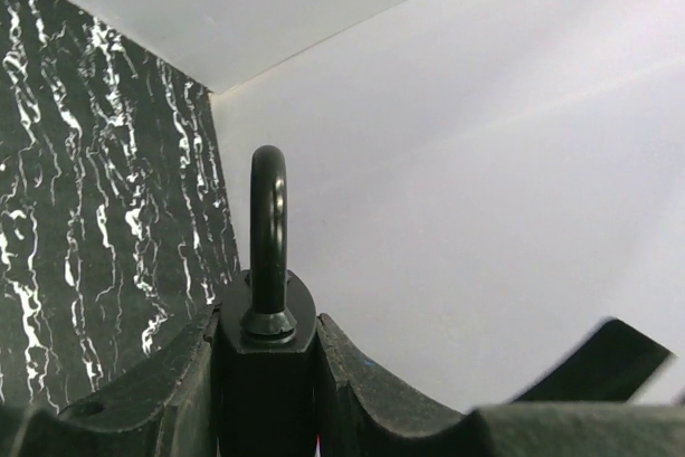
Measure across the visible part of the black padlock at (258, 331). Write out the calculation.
Real size ~ 2.3 cm
Edge pixels: (217, 332), (315, 331)
Size in pixels = sqrt((315 - 217)**2 + (332 - 331)**2) = 98 px
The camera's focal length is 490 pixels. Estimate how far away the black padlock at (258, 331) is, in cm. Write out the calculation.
Distance from the camera = focal length * real size / size in pixels = 490 * 2.3 / 98 = 11.5 cm
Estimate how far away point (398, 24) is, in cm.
74.6
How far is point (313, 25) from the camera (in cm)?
76.7
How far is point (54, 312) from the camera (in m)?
0.48
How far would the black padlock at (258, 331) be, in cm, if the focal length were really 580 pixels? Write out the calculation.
Distance from the camera = focal length * real size / size in pixels = 580 * 2.3 / 98 = 13.6 cm
